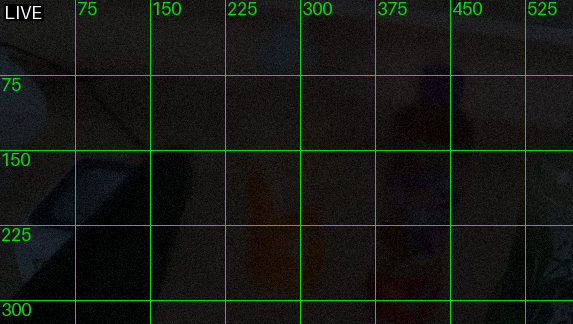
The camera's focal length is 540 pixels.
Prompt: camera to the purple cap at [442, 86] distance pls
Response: 10.5 in.

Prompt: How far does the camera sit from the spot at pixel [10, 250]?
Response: 19.7 in.

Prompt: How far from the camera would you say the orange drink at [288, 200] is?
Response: 15.0 in.

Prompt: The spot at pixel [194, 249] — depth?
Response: 19.2 in.

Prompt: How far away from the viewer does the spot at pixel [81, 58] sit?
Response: 32.8 in.

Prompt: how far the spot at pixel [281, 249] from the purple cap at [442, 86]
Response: 7.6 in.

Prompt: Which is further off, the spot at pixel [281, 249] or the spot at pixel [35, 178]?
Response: The spot at pixel [35, 178].

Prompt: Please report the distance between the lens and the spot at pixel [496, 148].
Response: 23.1 in.

